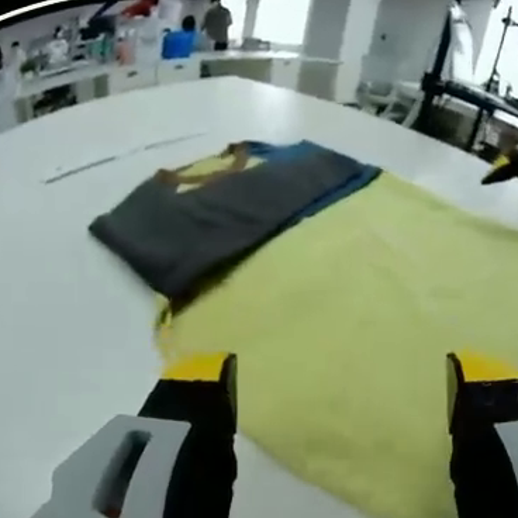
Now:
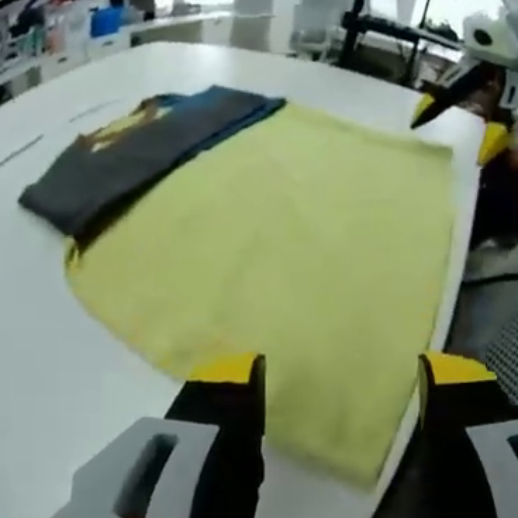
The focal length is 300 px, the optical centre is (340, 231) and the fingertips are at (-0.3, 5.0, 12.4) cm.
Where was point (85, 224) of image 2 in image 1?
[182, 285]
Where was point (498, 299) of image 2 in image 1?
out of view
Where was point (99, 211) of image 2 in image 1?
[199, 273]
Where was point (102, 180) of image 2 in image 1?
[196, 234]
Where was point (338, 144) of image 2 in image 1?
[434, 223]
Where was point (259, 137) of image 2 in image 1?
[359, 207]
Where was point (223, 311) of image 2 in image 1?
[341, 402]
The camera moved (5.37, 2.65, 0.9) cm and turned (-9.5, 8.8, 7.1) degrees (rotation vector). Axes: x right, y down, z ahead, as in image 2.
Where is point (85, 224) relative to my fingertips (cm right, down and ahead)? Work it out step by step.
In image 1: (182, 285)
Lens distortion: too large to triangulate
Depth by eye: about 16.9 cm
Right of the camera: about -19.8 cm
Down from the camera: about -0.5 cm
Offset = (right, down, depth) - fingertips = (-19.8, -0.5, 16.9) - (-0.3, 5.0, 12.4) = (-19.5, -5.5, 4.5) cm
Would closing now pinch that exact spot? no
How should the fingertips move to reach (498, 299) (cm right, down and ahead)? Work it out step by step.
In image 1: out of view, so can't triangulate
Depth by eye: about 17.2 cm
Right of the camera: about 10.3 cm
Down from the camera: about 4.4 cm
Offset = (right, down, depth) - fingertips = (10.3, 4.4, 17.2) - (-0.3, 5.0, 12.4) = (10.6, -0.6, 4.8) cm
Would closing now pinch that exact spot? no
